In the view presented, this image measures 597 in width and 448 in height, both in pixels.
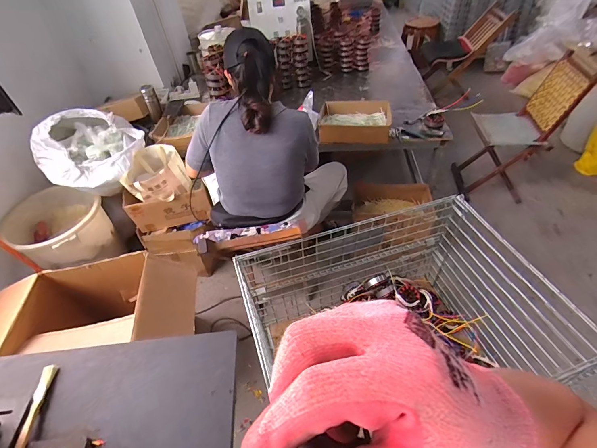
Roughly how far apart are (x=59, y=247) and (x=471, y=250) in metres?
1.605

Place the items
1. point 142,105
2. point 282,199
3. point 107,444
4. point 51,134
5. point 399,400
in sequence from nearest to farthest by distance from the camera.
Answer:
point 399,400
point 107,444
point 282,199
point 51,134
point 142,105

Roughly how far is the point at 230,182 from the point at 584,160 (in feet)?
6.961

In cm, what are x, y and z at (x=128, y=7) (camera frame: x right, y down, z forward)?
(-88.4, -112.2, 164.6)

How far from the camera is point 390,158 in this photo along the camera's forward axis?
83.61 inches

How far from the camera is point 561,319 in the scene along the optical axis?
32.74 inches

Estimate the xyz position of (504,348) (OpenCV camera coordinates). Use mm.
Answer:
(687, 416, 1057)

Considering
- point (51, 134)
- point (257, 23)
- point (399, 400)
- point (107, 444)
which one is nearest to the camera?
point (399, 400)

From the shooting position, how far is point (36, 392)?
583 millimetres

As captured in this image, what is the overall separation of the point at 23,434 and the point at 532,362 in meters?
1.253

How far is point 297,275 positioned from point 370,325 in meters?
1.047

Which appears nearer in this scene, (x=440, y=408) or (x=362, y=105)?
(x=440, y=408)

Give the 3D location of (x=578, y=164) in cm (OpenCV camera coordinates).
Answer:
(171.1, -36.1, 193.9)

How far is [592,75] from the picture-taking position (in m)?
1.370

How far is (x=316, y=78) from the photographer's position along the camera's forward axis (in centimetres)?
204.4

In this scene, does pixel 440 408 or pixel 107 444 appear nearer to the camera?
pixel 440 408

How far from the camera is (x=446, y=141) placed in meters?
1.415

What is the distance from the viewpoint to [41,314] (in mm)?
1116

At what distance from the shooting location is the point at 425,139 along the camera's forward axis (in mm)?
1415

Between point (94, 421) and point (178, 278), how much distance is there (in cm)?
62.4

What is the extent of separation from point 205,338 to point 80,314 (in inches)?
34.47

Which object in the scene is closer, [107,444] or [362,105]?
[107,444]

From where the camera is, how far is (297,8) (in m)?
1.785
